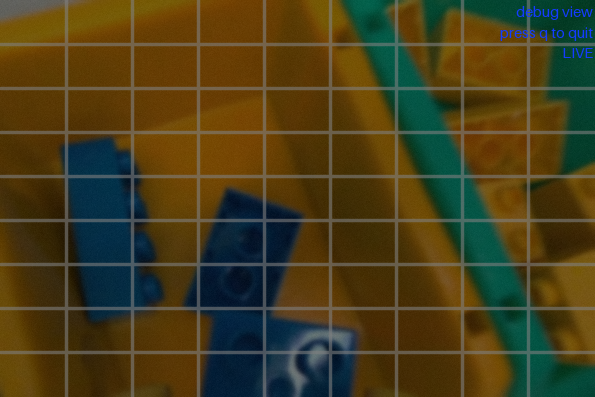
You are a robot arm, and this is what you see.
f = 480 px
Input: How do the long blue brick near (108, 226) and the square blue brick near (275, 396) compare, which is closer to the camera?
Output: The square blue brick
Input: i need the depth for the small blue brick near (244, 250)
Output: 17.4 centimetres
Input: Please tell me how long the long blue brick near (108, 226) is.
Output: 6.3 centimetres
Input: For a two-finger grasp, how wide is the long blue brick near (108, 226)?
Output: 2.8 centimetres
